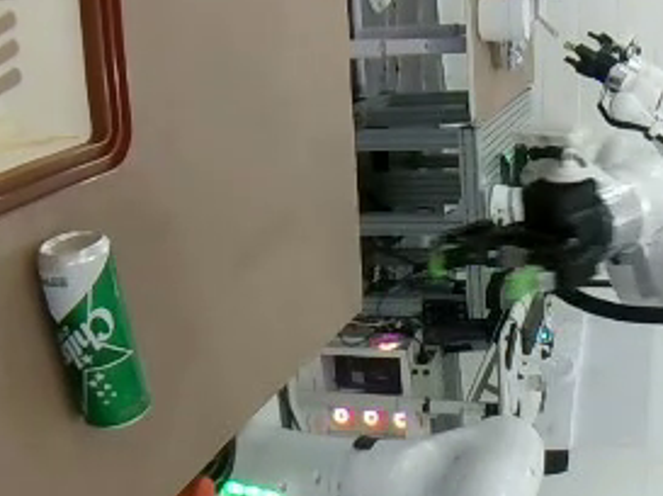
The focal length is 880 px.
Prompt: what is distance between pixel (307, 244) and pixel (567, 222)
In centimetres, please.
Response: Around 33.1 cm, point to point.

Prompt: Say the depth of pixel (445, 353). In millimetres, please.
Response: Approximately 3117 mm.

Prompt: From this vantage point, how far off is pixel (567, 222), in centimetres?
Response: Approximately 79.8 cm.

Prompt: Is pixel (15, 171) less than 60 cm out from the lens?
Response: yes

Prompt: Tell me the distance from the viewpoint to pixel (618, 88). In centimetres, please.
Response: That's 261.6 cm.

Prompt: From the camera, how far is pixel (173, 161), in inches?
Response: 29.2 in from the camera.

